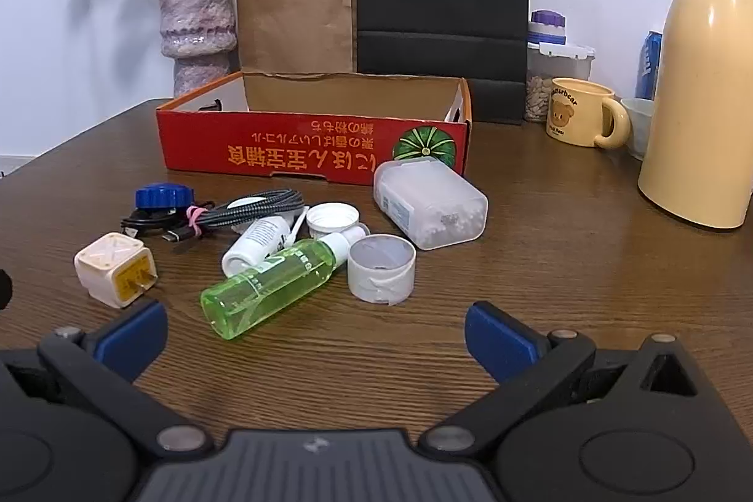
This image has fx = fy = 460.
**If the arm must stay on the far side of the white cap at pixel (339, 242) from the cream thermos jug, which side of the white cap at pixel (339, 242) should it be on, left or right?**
left

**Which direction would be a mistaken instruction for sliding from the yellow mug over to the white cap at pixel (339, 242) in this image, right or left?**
right

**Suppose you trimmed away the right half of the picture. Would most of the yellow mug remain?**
no

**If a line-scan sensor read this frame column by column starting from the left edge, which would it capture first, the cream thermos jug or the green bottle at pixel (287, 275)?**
the green bottle

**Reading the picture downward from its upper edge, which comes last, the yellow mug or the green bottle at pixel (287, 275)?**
the green bottle

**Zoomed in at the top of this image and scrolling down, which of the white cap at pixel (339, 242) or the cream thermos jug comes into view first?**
the cream thermos jug

